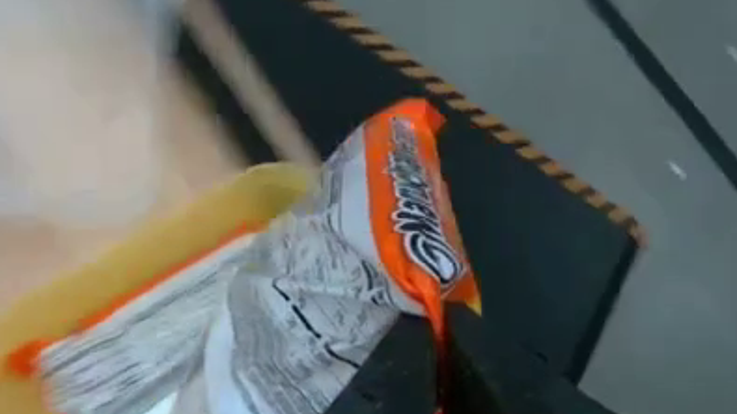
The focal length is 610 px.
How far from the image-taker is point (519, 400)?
0.225 ft

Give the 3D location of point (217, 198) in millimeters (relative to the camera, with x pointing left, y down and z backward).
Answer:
(71, -4, -285)

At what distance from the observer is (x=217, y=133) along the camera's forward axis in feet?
1.157

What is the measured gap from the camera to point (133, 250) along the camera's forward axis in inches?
10.57

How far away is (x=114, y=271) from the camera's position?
0.874ft

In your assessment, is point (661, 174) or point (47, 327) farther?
point (661, 174)

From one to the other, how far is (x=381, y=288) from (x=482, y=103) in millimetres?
1354

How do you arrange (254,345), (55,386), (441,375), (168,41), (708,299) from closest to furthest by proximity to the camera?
1. (441,375)
2. (254,345)
3. (55,386)
4. (168,41)
5. (708,299)

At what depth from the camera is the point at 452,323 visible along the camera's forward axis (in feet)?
0.313

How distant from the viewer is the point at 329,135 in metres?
0.370

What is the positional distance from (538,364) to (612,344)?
1.343 m

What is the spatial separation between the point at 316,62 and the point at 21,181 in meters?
0.189

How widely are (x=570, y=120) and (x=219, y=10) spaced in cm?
121.6

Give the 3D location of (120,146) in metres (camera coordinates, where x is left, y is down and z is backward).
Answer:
(0.138, -0.033, -0.338)

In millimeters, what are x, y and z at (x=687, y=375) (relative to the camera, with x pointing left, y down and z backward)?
(-702, 372, -1306)

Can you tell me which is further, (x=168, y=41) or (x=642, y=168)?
(x=642, y=168)

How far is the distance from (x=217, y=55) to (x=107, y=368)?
0.650ft

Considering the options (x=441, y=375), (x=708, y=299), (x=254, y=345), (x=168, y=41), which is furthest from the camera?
(x=708, y=299)

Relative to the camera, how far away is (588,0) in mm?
1584

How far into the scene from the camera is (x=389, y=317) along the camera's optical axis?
0.354ft

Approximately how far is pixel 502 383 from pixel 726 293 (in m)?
1.567

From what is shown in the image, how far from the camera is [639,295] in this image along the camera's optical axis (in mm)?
1343

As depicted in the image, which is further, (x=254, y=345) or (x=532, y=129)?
(x=532, y=129)
